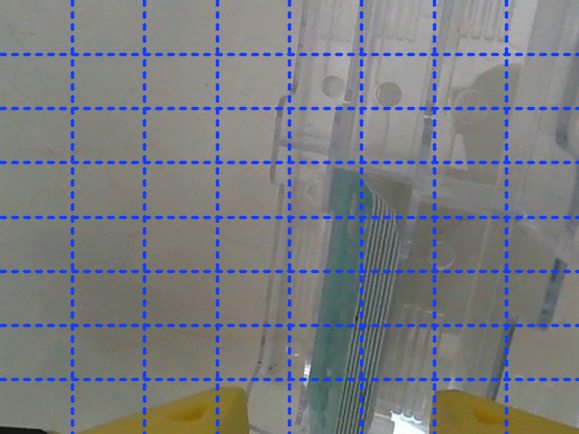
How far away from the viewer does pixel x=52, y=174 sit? About 22.9 centimetres.
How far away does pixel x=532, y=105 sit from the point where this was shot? The depth is 15.0 centimetres.
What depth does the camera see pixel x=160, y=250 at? Depth: 21.4 centimetres.
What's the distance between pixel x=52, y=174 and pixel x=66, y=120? About 2.6 centimetres.
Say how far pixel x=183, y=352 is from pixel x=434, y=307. I get 10.9 centimetres.
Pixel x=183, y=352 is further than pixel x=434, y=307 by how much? Pixel x=183, y=352 is 4.7 centimetres farther back.
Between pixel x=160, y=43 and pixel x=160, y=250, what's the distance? Estimated: 8.1 centimetres.
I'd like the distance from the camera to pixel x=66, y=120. 22.0 centimetres from the camera.
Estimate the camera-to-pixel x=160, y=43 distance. Depth: 19.6 centimetres.
